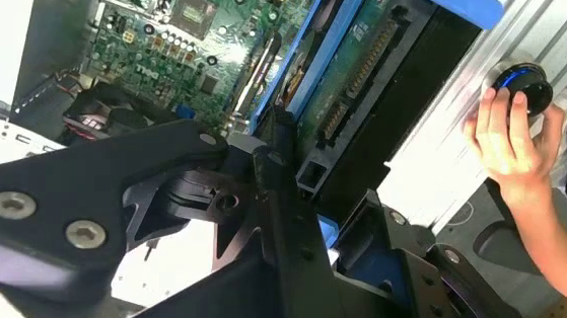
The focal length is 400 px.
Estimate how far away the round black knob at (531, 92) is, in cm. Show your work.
Actual size: about 6.2 cm
Endpoints: (507, 68), (546, 107)
Apparent size = sqrt((546 - 507)^2 + (107 - 68)^2) = 55 px
Distance from the camera = focal length * actual size / apparent size = 400 * 6.2 / 55 = 45.1 cm
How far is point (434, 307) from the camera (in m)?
0.086
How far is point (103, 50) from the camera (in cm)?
44.7
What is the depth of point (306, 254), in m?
0.083
